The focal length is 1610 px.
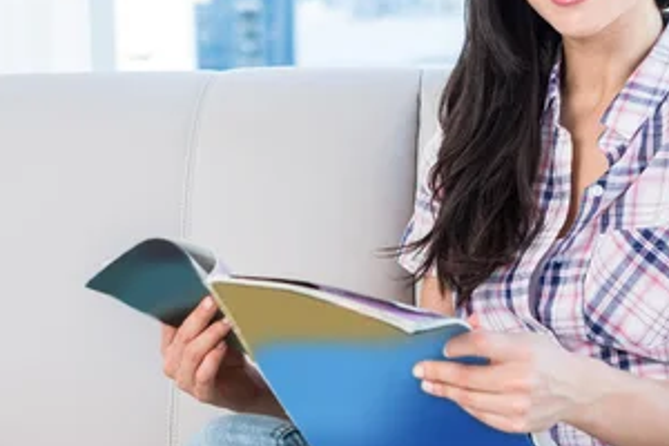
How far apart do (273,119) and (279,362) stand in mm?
680

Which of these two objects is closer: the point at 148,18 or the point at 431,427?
the point at 431,427

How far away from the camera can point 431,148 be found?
6.18 ft

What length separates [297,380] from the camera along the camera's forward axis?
4.57 ft

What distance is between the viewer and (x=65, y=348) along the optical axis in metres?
1.94

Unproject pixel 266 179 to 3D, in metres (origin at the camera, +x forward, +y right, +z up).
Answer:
(1.97, -0.08, 0.05)

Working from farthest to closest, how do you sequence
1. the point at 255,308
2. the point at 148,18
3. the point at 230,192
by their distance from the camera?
the point at 148,18
the point at 230,192
the point at 255,308

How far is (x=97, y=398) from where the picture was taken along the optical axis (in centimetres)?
193

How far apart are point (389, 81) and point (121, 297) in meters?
0.66

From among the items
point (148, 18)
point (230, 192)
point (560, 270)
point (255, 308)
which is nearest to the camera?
point (255, 308)

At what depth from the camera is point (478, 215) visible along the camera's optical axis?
1721 millimetres

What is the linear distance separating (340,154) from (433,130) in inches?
4.7

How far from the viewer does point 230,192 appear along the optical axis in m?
1.98

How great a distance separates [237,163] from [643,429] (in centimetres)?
73

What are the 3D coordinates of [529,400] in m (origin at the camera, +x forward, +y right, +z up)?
(1.33, 0.16, -0.15)

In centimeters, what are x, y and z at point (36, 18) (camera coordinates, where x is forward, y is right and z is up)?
(306, -56, 39)

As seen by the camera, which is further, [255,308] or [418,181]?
[418,181]

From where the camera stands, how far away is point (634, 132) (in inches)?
65.1

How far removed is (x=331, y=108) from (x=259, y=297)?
0.74 m

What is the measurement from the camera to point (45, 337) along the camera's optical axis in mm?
1952

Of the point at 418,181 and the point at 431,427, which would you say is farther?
the point at 418,181

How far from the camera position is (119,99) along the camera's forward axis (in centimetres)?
207

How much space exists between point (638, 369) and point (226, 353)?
41 cm
